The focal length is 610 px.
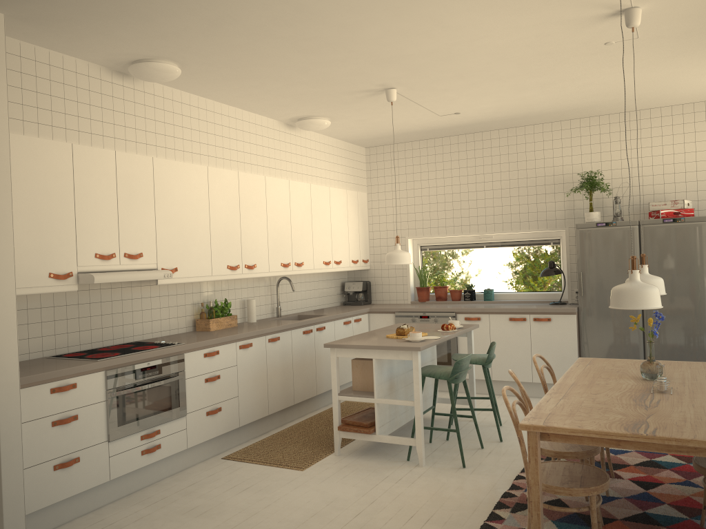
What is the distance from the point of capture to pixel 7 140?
3.29 m

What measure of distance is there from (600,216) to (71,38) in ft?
16.1

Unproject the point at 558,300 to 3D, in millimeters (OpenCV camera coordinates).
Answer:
(2237, 442, 6647)

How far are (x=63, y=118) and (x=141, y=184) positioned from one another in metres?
0.72

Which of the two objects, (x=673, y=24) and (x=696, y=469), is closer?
(x=696, y=469)

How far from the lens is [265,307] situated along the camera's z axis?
628cm

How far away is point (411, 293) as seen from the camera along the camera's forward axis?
24.6 feet

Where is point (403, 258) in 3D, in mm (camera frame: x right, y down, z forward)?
(413, -11, 4983)

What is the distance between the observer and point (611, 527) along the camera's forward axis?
10.7 ft

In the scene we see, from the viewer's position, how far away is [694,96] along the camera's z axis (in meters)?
5.76

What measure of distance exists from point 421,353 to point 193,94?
9.53 feet

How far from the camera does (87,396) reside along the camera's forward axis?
12.2ft

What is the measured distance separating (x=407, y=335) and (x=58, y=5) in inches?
121

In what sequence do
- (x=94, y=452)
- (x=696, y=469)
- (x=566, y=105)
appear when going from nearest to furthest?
(x=696, y=469), (x=94, y=452), (x=566, y=105)

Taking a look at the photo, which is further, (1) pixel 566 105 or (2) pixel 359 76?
(1) pixel 566 105

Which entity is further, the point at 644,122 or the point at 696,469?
the point at 644,122

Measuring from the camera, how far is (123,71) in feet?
14.2

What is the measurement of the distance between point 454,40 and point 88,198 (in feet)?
8.61

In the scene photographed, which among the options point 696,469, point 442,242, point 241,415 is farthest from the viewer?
point 442,242

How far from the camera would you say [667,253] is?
5667 mm

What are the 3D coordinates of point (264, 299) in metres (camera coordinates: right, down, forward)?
(-0.91, 0.41, 6.27)

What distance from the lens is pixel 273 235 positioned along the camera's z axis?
19.3ft

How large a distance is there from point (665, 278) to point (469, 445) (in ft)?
8.29
